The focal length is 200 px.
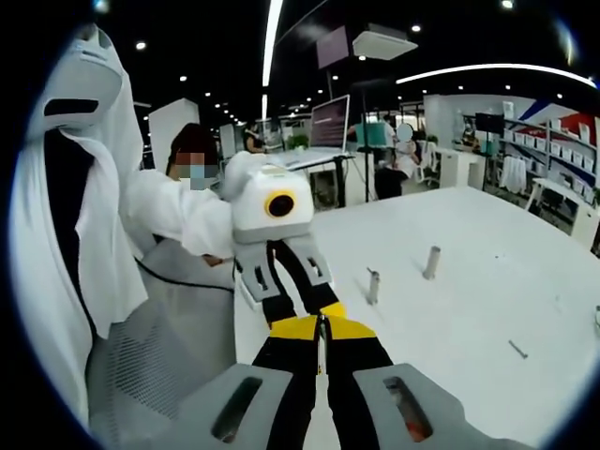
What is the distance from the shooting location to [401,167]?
2.237m

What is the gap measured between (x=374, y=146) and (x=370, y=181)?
0.493 metres

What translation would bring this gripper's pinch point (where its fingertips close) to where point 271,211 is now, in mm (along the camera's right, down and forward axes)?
(-39, -77, 40)

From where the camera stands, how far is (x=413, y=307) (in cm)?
28.2

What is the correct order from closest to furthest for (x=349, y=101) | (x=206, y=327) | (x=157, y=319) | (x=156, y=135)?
(x=157, y=319) < (x=206, y=327) < (x=349, y=101) < (x=156, y=135)

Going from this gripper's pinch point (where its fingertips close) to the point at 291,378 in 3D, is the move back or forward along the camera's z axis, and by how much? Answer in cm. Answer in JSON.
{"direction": "back", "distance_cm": 7.5}

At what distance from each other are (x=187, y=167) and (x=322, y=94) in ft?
17.566

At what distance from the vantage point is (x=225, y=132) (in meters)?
4.806

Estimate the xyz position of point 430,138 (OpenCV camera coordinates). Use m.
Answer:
(2.525, -1.944, 3.366)

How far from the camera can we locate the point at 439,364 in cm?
17.8

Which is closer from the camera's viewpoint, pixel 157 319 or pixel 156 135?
pixel 157 319

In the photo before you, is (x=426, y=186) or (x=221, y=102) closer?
(x=426, y=186)

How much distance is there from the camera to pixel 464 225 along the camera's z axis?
1.616ft

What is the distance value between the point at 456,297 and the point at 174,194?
1.572ft

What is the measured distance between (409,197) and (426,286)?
527 mm

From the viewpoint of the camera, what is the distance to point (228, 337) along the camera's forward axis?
0.918 feet

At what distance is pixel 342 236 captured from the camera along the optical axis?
52.3 centimetres

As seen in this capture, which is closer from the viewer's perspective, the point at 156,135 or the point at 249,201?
the point at 249,201

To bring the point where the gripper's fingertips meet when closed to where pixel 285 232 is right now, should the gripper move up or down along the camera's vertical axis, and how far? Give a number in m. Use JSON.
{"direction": "up", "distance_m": 0.058}

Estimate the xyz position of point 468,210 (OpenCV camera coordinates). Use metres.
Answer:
(0.594, -0.073, 0.584)

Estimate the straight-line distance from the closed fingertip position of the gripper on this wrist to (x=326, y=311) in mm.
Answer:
28

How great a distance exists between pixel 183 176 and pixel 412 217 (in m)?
0.875

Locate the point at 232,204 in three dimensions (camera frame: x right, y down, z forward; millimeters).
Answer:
(-75, -23, 176)

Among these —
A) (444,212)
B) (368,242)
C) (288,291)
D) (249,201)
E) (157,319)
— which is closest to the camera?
(249,201)

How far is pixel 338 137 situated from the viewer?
0.739m

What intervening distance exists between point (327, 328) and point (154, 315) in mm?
244

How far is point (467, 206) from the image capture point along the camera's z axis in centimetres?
61.1
